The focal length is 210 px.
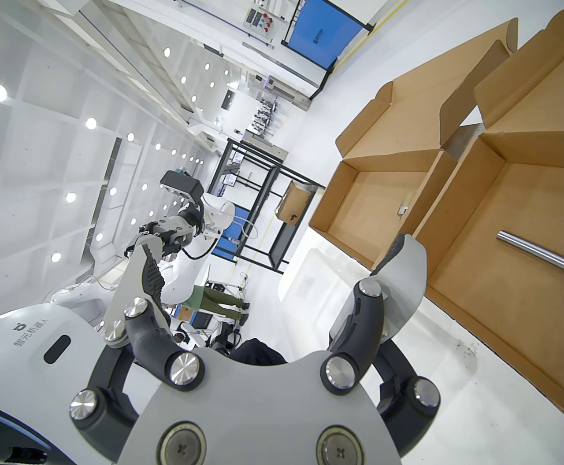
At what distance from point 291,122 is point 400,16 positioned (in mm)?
2785

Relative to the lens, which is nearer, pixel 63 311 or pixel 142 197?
pixel 63 311

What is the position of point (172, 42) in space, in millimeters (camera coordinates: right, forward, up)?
(-1928, 4057, 3654)

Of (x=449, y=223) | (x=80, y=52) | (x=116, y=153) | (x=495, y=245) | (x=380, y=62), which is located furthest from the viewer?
(x=116, y=153)

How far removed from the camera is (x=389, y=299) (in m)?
0.076

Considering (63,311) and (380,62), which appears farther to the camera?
(380,62)

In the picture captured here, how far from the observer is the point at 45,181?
9.787 ft

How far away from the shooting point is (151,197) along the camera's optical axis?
5370mm

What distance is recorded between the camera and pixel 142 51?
374.5 centimetres

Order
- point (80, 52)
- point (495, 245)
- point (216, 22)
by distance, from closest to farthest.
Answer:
1. point (495, 245)
2. point (80, 52)
3. point (216, 22)

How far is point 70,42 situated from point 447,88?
14.368ft

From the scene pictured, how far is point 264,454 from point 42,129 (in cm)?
429.2

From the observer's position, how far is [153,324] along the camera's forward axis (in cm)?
7.2

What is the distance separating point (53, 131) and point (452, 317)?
175.41 inches

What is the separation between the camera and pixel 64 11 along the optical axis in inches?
83.52

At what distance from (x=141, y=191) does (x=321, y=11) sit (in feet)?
16.360

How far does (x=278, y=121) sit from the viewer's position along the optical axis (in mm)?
5038

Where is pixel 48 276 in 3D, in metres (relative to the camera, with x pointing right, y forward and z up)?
(-3.809, 3.487, -0.911)

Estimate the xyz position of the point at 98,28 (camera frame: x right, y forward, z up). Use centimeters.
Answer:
(-248.0, 280.8, 286.6)

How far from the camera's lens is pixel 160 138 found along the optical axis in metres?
5.110

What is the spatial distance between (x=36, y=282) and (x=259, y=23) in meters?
5.599

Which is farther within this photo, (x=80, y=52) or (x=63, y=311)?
(x=80, y=52)

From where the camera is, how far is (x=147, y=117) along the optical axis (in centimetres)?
454.7
